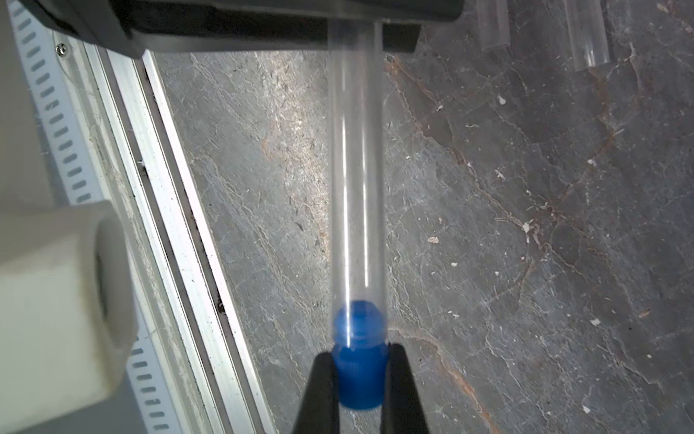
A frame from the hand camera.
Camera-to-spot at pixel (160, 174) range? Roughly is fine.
27 cm
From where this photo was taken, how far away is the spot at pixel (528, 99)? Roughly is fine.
19 cm
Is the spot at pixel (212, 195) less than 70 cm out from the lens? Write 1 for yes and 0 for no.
1
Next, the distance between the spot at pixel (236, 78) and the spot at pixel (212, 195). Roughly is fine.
8 cm
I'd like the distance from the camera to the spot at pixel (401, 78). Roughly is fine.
21 cm
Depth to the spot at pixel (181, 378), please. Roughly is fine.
31 cm
